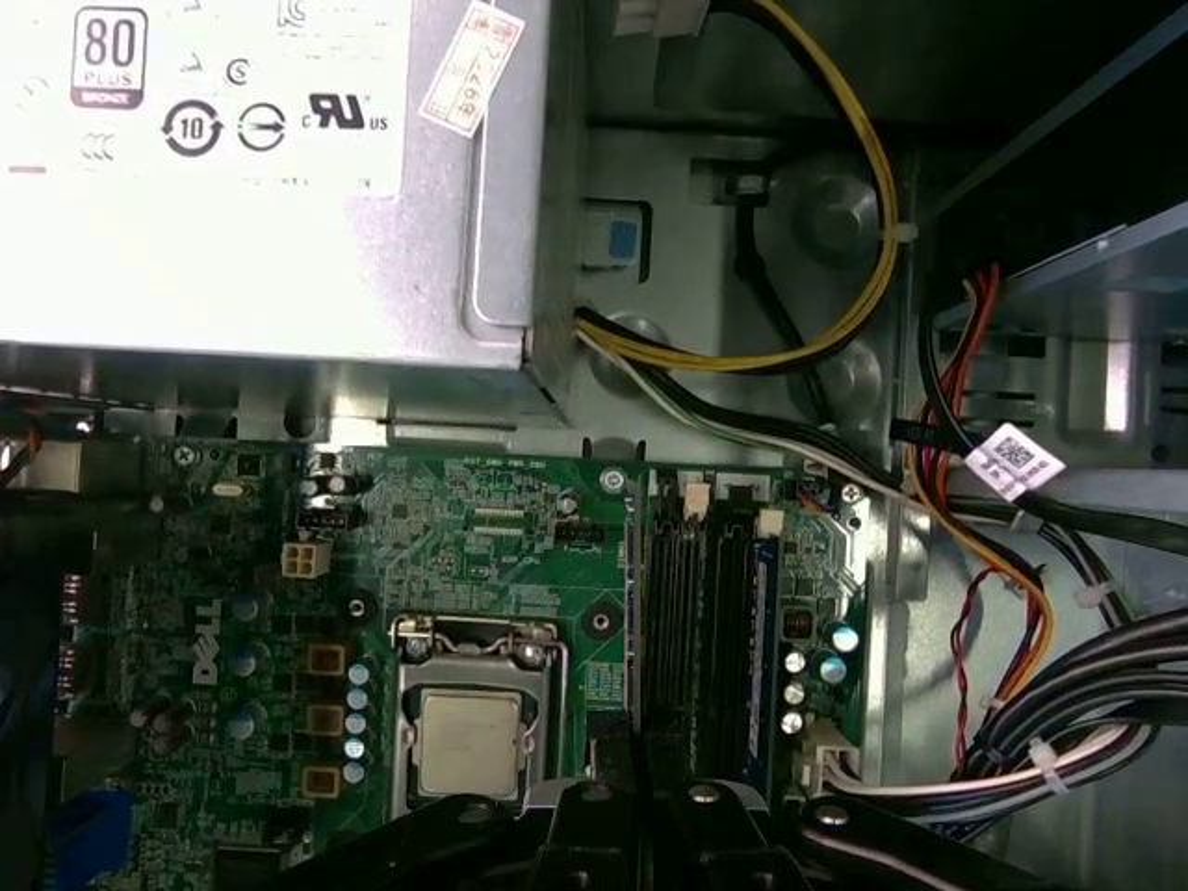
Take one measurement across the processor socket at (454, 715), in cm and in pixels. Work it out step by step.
Actual size: about 4.9 cm
Edge pixels: (396, 715), (561, 715)
Apparent size = 561 - 396 = 165 px
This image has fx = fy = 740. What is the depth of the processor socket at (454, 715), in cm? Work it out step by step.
Distance = focal length * actual size / apparent size = 740 * 4.9 / 165 = 22.0 cm
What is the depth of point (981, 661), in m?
0.235
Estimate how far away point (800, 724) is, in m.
0.211
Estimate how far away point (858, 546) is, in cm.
22.3
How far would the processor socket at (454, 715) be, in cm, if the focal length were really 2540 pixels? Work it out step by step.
Distance = focal length * actual size / apparent size = 2540 * 4.9 / 165 = 75.4 cm
